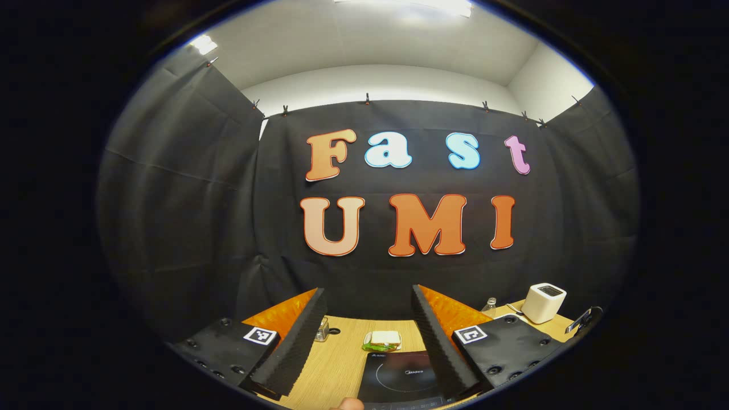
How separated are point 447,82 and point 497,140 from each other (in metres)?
1.006

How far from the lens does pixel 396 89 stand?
118.2 cm

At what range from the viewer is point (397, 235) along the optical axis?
73.3cm

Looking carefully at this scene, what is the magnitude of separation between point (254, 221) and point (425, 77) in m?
1.868

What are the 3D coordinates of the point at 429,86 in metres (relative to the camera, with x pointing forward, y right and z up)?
(1.173, 0.573, 1.191)

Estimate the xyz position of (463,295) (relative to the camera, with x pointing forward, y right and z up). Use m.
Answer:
(0.654, 0.457, -0.458)

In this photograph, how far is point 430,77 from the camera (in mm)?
1193

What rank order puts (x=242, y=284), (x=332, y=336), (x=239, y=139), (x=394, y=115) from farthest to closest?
(x=394, y=115) → (x=239, y=139) → (x=242, y=284) → (x=332, y=336)

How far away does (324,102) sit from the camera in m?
1.091

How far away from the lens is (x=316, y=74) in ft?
4.207

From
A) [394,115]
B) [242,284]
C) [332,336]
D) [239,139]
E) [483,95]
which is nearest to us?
[332,336]

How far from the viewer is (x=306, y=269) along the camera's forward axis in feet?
2.524

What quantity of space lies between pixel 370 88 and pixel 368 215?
1216 mm

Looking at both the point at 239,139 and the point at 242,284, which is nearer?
the point at 242,284

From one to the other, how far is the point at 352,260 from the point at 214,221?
59.9 cm

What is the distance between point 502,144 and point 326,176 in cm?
97.8

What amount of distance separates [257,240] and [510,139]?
150.4 centimetres

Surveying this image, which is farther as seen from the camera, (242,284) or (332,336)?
(242,284)

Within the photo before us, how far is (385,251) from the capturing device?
2.407 ft

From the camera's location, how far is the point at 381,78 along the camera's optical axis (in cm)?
121.0

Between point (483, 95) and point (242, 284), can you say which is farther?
point (483, 95)

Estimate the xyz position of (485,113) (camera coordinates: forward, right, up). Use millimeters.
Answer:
(775, 740, 652)

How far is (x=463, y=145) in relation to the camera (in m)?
0.760
